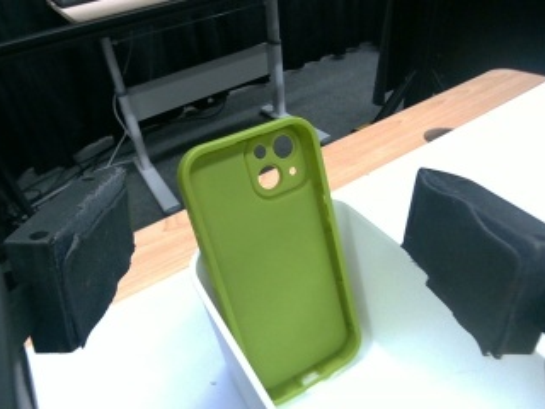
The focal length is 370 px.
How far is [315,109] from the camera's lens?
198.9 centimetres

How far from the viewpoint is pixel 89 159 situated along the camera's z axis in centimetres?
185.2

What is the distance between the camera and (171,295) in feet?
0.951

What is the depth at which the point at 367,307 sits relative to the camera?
23.2 centimetres

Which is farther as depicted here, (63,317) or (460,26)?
(460,26)

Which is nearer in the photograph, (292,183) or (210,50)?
(292,183)

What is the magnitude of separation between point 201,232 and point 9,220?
4.838 feet

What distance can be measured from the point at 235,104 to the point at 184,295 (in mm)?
2020

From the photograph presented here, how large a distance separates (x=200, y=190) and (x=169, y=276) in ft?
0.521

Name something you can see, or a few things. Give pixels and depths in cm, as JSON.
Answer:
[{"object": "case", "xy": [275, 256], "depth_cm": 20.6}, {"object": "bin", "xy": [384, 341], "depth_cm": 22.8}]

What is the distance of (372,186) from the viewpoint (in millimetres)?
382

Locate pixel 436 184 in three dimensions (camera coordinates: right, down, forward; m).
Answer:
(0.041, -0.005, 0.097)

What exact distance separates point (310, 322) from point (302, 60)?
2.403 metres

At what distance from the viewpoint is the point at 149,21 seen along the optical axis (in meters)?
0.904

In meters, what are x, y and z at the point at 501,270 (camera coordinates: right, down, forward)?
(0.046, 0.013, 0.078)

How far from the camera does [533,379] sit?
14.6 cm

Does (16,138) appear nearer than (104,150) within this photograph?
Yes

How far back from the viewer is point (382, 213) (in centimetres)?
34.9
